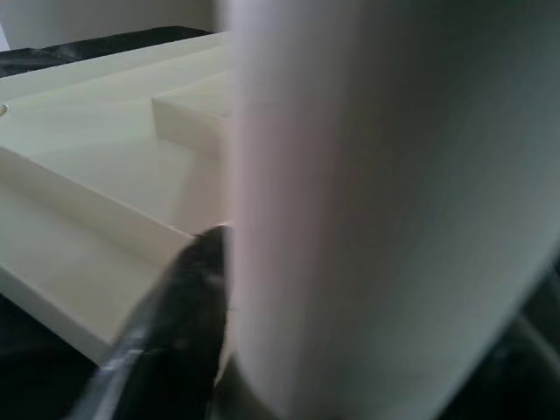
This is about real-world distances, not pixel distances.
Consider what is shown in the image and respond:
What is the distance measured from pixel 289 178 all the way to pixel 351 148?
0.034 feet

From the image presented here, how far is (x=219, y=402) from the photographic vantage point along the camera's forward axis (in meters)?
0.066

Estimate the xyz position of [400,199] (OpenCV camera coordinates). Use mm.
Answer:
(17, -1, 49)

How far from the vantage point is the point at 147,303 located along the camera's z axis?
64 millimetres

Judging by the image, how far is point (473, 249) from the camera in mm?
54

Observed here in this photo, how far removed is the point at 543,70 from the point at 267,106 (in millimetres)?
37

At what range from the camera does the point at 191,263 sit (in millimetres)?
71

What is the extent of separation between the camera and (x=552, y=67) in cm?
4.4

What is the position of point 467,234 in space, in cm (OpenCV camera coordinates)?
(2.8, 0.5, 5.2)

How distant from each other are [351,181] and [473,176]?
0.017 m

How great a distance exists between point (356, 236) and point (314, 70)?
0.025 meters

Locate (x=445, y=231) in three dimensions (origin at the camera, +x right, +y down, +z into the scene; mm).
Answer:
(24, 4, 51)

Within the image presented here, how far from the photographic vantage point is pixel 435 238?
2.03 inches

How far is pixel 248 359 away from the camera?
0.063 metres

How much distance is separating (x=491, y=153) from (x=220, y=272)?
5.0 cm

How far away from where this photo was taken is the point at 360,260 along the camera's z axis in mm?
54

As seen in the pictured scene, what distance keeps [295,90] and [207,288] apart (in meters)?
0.039

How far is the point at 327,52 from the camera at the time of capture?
4.7 cm
